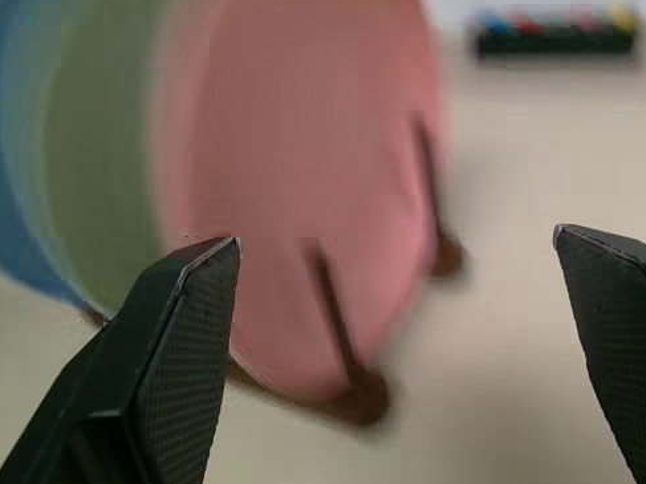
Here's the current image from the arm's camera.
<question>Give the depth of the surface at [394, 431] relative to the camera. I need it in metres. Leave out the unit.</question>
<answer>0.23</answer>
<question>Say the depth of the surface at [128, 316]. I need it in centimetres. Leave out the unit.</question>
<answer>7</answer>
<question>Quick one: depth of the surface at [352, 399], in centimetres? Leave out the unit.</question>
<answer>22</answer>
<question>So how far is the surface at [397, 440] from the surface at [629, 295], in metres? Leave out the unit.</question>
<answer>0.17</answer>
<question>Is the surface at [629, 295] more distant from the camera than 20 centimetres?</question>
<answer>No</answer>
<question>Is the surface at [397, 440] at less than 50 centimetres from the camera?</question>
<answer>Yes</answer>
